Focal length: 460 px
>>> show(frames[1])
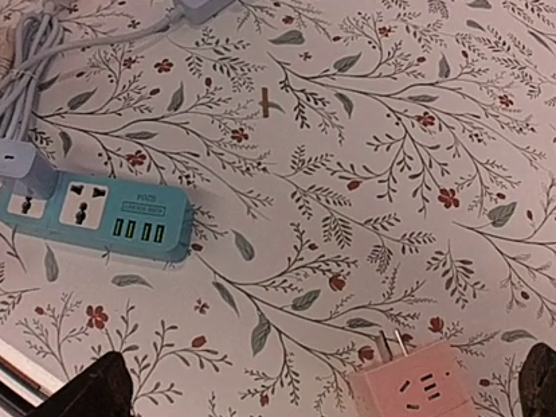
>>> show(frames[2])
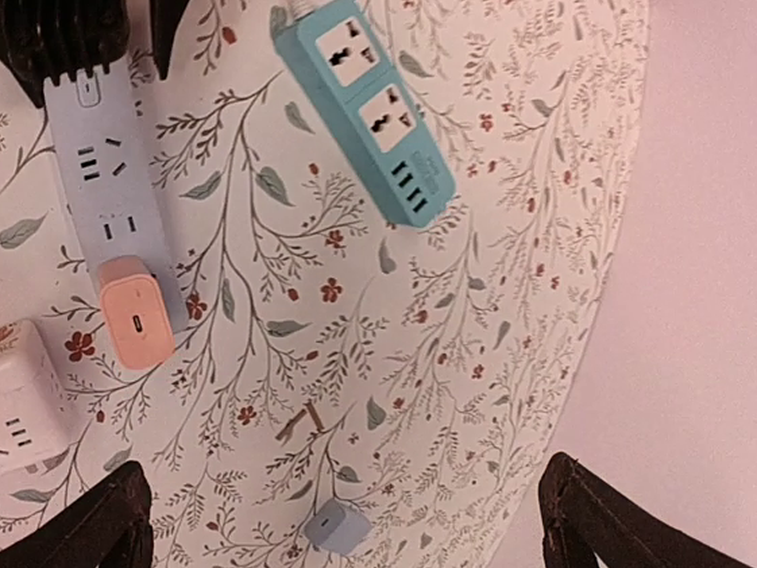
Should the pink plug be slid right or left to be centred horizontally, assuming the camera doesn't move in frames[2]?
right
